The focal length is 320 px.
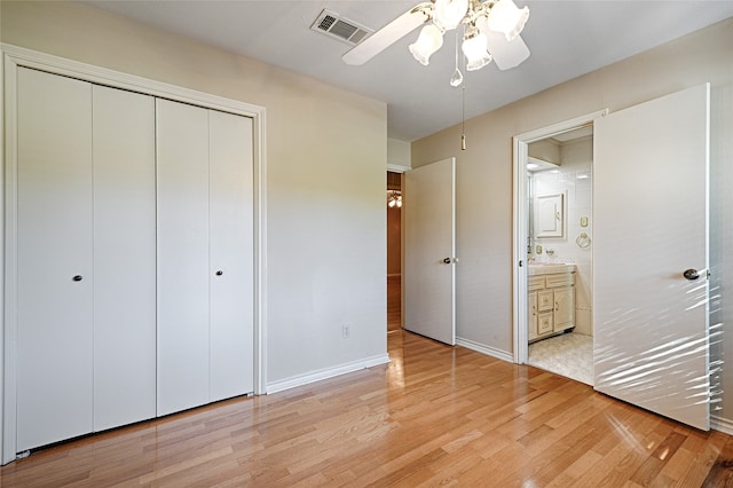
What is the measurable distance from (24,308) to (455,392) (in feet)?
8.95

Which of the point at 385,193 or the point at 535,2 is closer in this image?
the point at 535,2

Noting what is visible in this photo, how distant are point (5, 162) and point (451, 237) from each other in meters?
3.35

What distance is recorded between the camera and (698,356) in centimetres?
194

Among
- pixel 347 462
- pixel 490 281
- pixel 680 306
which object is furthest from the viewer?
pixel 490 281

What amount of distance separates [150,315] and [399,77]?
8.19 ft

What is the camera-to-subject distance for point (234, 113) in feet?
7.69

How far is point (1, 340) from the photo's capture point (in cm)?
164

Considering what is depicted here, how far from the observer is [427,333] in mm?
3838

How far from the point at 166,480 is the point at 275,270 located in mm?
1345

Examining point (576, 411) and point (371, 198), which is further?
point (371, 198)

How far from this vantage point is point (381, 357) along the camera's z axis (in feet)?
10.0

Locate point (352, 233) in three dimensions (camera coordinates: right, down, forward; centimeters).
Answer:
(-13, -10, 288)

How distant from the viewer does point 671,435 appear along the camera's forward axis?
1.90 metres

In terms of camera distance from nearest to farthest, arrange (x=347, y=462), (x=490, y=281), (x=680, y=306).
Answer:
(x=347, y=462) < (x=680, y=306) < (x=490, y=281)

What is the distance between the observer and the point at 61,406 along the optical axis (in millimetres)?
1812

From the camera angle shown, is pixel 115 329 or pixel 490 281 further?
pixel 490 281

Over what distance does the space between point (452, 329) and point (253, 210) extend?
7.89ft

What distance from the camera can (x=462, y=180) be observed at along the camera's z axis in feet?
11.8

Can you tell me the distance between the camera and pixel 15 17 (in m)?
1.68

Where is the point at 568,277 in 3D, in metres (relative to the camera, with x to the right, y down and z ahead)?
(2.55, 0.43, 4.05)

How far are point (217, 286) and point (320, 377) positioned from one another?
113 centimetres

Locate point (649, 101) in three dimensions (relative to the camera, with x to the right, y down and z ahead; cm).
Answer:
(191, -96, 216)
